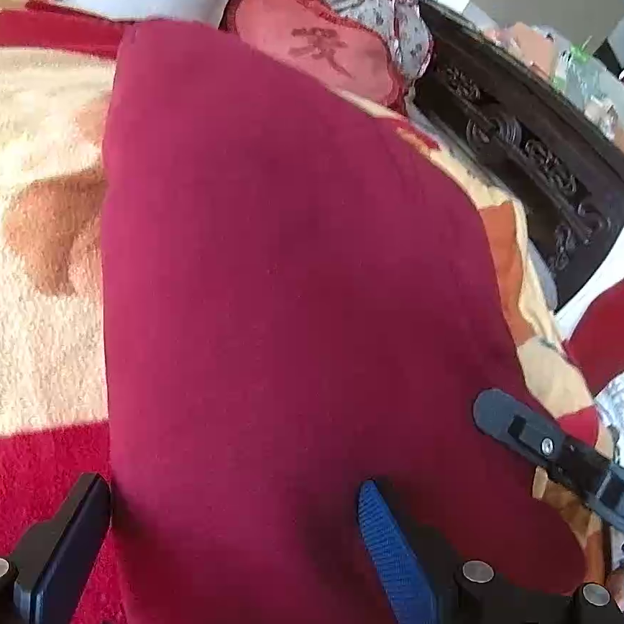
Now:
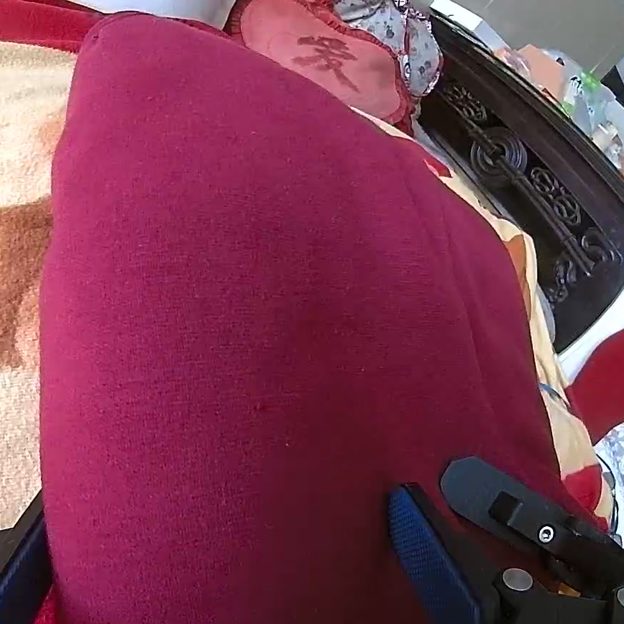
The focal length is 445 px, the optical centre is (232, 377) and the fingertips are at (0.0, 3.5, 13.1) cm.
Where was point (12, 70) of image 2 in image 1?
[44, 71]
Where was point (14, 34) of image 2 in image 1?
[39, 41]
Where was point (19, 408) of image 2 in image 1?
[73, 325]
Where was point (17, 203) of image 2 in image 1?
[64, 173]
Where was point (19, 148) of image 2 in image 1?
[61, 131]
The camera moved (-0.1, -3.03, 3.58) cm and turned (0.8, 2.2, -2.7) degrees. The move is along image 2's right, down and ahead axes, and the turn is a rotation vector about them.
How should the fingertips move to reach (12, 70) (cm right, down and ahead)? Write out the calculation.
Match in image 1: (44, 71)
Lens distortion: too large to triangulate
Depth by eye ~ 15.6 cm
Right of the camera ~ -10.6 cm
Down from the camera ~ -14.7 cm
From the fingertips = (right, down, depth) - fingertips = (-10.6, -14.7, 15.6) - (0.0, 3.5, 13.1) = (-10.6, -18.2, 2.5) cm
Is that point where the fingertips would close? no
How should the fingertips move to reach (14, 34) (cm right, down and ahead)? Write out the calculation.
Match in image 1: (39, 41)
Lens distortion: too large to triangulate
Depth by eye ~ 17.5 cm
Right of the camera ~ -12.6 cm
Down from the camera ~ -19.8 cm
From the fingertips = (right, down, depth) - fingertips = (-12.6, -19.8, 17.5) - (0.0, 3.5, 13.1) = (-12.6, -23.3, 4.4) cm
Is that point where the fingertips would close? no
